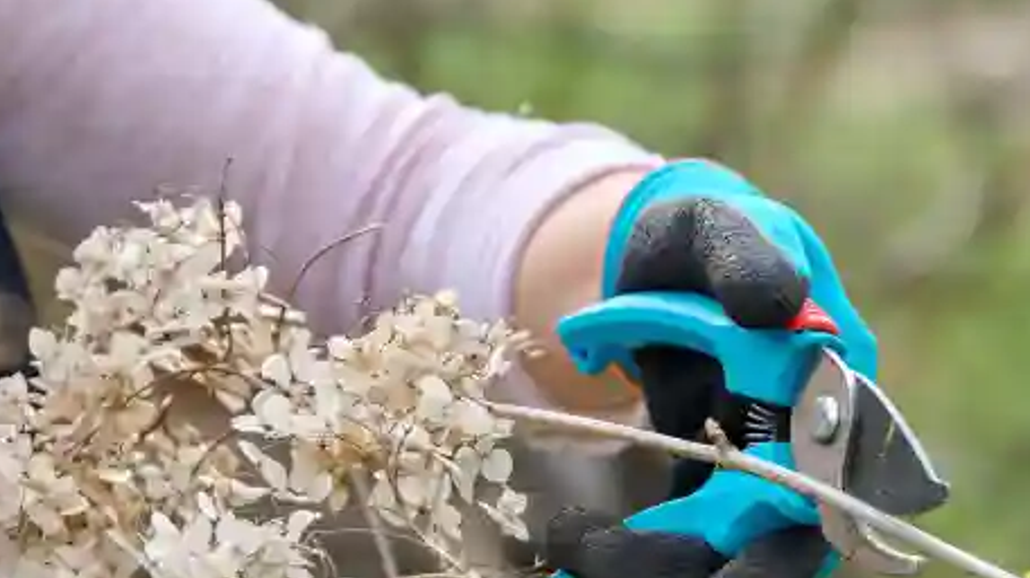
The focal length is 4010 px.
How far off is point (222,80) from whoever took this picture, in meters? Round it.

1.20 meters.

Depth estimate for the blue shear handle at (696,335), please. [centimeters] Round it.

108 centimeters.

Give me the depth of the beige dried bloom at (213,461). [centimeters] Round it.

96 centimeters.

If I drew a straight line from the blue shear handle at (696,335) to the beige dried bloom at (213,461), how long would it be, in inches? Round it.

7 inches.

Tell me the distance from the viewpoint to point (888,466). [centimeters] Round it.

104 centimeters.

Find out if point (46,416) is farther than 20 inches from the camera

Yes.

